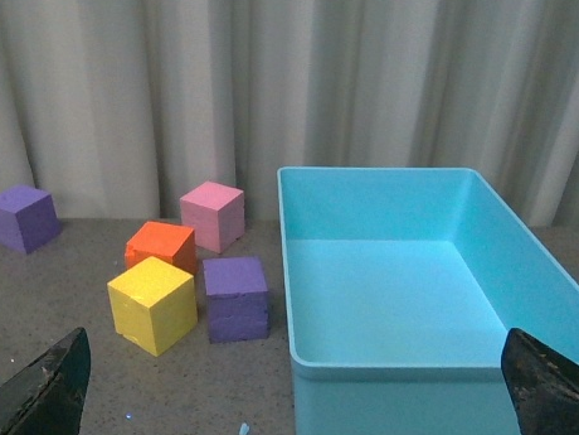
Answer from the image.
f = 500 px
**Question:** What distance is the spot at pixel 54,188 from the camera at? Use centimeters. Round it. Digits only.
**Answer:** 68

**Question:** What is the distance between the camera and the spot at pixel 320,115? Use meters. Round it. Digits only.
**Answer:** 0.67

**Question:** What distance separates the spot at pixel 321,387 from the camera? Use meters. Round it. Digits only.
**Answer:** 0.34

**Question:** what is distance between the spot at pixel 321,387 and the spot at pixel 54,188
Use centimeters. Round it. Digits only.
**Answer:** 52

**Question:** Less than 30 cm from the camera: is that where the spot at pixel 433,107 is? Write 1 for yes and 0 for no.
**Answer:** 0

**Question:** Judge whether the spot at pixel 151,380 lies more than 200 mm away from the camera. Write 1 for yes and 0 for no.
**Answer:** 1

